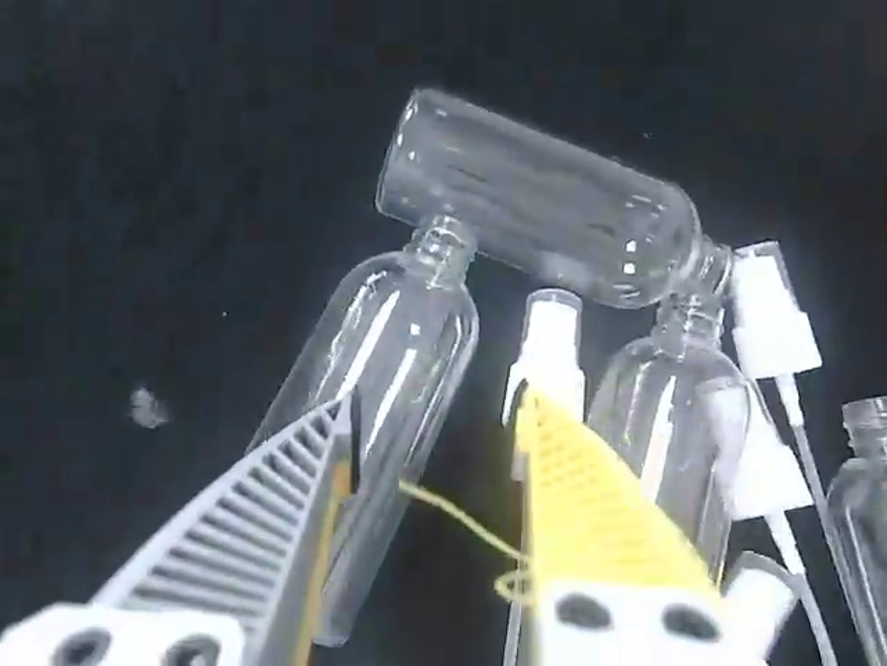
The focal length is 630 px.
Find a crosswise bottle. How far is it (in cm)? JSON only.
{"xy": [541, 201], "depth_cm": 18.0}
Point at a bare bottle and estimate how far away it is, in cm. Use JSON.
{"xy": [381, 354], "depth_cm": 15.9}
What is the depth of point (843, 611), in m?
0.186
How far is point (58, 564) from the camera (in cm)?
16.3
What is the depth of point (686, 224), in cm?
18.0
